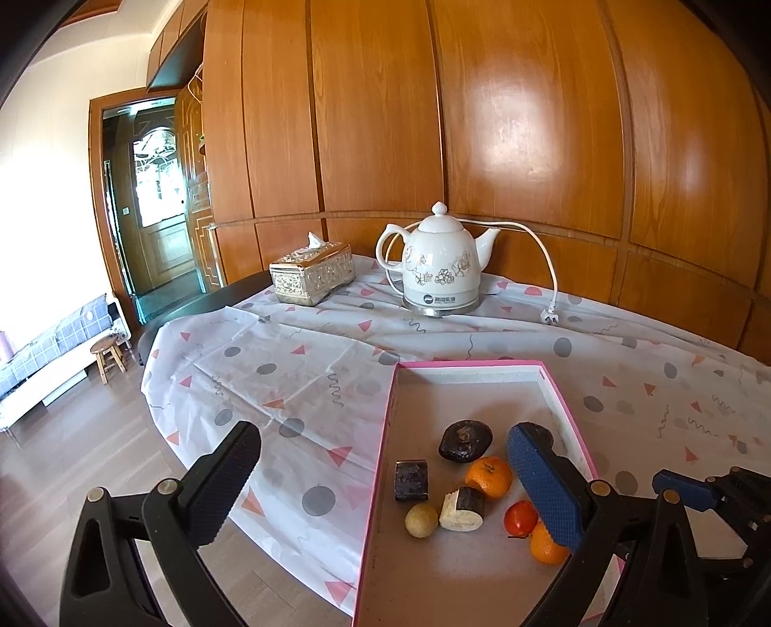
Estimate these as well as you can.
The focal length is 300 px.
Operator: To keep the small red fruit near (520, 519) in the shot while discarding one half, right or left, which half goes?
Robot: left
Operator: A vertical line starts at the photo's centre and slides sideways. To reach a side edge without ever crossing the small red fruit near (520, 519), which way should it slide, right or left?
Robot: left
